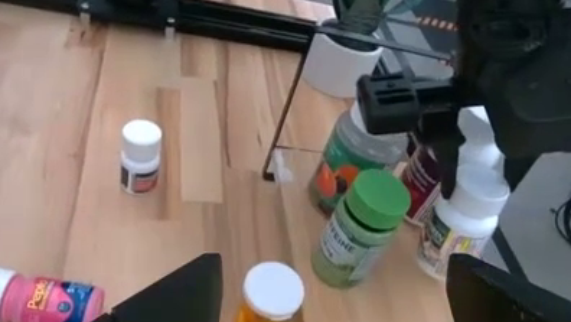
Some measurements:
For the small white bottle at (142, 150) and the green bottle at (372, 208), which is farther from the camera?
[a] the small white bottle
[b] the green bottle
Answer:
[a] the small white bottle
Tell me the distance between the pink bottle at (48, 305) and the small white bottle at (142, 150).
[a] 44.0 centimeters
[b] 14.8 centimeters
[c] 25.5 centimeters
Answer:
[b] 14.8 centimeters
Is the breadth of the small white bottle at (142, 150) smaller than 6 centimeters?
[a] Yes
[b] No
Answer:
[a] Yes
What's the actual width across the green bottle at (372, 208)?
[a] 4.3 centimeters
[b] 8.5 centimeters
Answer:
[a] 4.3 centimeters
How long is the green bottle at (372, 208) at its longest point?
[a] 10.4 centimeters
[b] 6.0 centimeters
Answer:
[a] 10.4 centimeters
